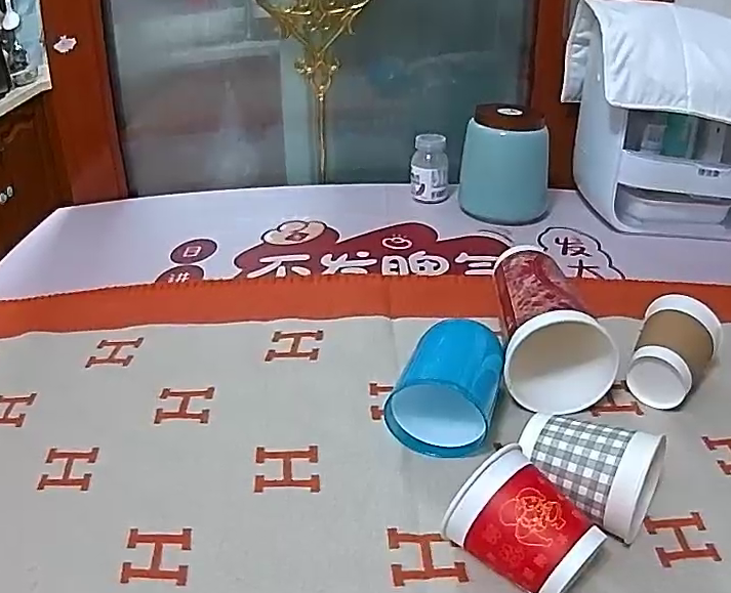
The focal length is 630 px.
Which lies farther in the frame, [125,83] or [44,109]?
[44,109]

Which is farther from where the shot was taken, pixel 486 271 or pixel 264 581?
pixel 486 271

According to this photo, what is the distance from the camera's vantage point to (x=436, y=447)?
1.500 ft

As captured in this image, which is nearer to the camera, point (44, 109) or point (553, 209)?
point (553, 209)

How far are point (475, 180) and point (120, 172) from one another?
557mm

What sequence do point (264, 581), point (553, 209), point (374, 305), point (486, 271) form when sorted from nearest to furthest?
point (264, 581) → point (374, 305) → point (486, 271) → point (553, 209)

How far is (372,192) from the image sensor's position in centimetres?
91.2

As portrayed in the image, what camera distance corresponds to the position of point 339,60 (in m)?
0.902

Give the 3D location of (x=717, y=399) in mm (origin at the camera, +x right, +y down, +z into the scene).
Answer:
(317, 82, 502)

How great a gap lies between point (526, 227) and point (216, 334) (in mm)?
424

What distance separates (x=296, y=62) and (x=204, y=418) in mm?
608

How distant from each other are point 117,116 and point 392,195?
1.504ft

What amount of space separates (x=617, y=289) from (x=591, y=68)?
1.058 feet

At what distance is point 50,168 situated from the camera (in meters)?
2.335

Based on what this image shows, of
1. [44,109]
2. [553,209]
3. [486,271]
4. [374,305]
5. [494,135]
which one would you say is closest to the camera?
[374,305]

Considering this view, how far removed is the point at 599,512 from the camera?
35.9cm

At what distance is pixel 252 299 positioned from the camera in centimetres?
65.6

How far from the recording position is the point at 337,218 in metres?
0.832

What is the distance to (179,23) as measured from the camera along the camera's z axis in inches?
33.96

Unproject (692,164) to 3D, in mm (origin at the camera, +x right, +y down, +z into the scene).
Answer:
(410, -189, 727)

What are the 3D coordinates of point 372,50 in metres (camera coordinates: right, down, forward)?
(0.005, -0.370, 0.895)

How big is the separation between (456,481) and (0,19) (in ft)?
8.863

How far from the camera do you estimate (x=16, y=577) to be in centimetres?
36.3
